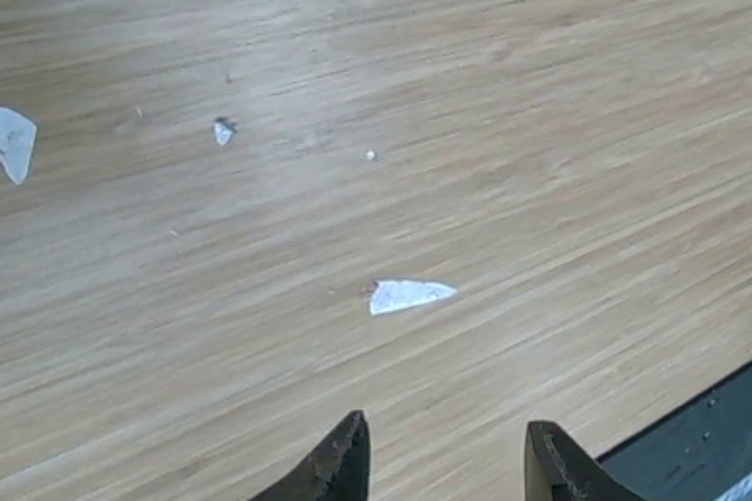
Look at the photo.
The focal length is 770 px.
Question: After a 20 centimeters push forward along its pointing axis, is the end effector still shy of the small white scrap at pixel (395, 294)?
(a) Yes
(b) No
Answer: (b)

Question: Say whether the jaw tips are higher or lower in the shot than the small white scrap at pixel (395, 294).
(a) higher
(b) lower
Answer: (b)

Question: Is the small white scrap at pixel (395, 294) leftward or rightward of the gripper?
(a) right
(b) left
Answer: (b)

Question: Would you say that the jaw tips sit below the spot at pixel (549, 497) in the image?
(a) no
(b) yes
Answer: (a)

